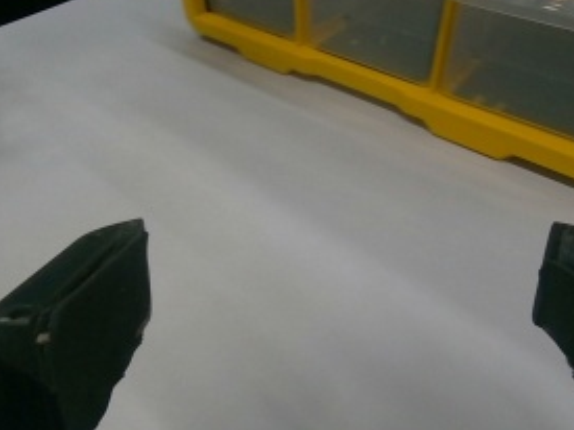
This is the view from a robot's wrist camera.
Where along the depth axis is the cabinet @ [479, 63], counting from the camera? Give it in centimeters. 28.1 cm
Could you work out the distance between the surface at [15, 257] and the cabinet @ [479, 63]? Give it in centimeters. 30.6 cm
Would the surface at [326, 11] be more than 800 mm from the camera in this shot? no
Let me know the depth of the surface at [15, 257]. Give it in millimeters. 271 mm
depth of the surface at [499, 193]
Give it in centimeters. 28.0 cm
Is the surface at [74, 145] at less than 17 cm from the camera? no
